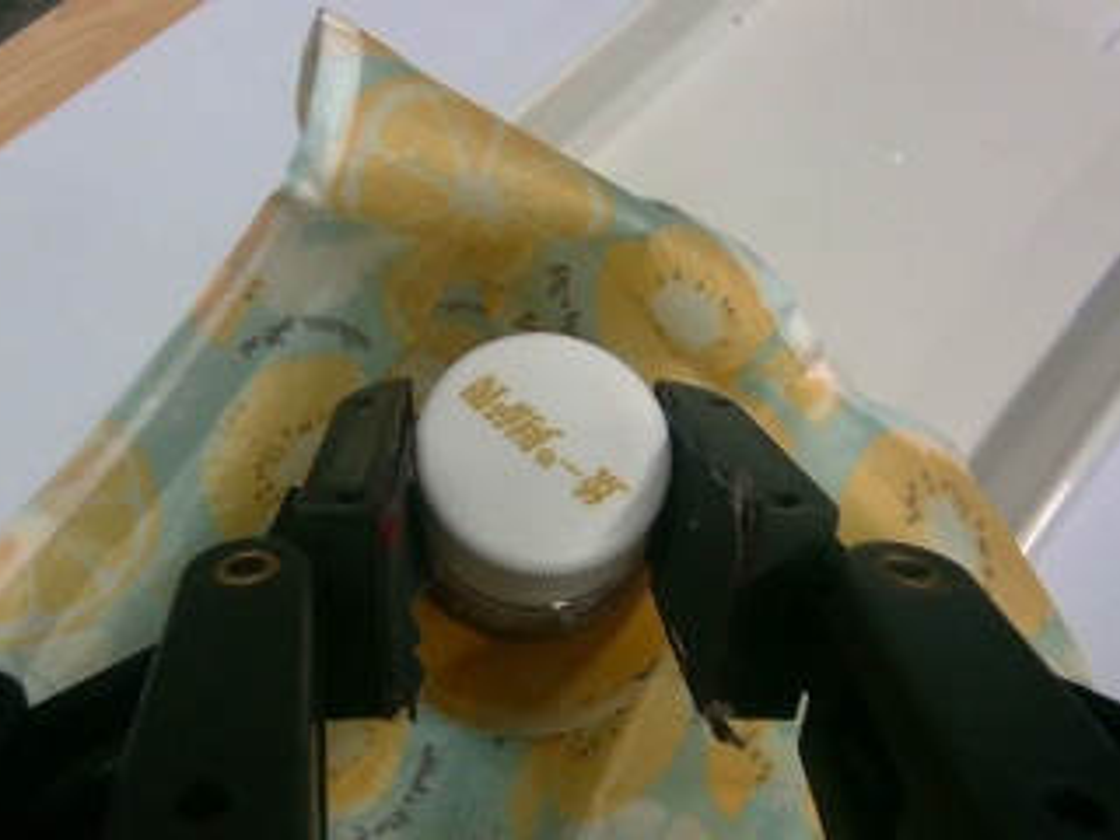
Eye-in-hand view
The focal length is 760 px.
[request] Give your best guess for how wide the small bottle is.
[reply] roughly 27 mm
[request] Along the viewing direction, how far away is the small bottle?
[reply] roughly 98 mm
